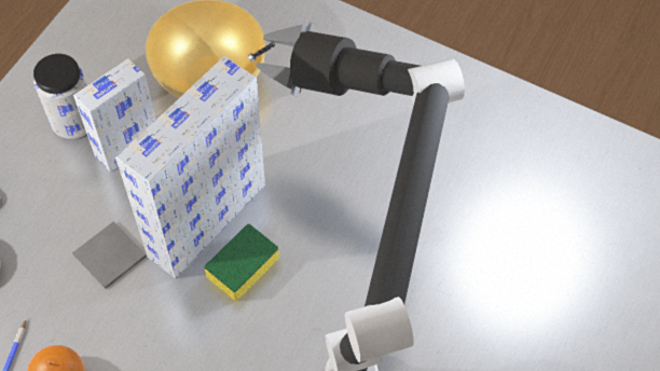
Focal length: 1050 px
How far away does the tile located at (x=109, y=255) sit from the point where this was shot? Looks like 1.6 meters.
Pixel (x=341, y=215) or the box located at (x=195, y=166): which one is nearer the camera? The box located at (x=195, y=166), by the look of it.
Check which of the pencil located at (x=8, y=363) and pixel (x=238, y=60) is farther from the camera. Pixel (x=238, y=60) is the farther one.
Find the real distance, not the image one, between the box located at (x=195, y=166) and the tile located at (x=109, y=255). The distance is about 0.3 meters.
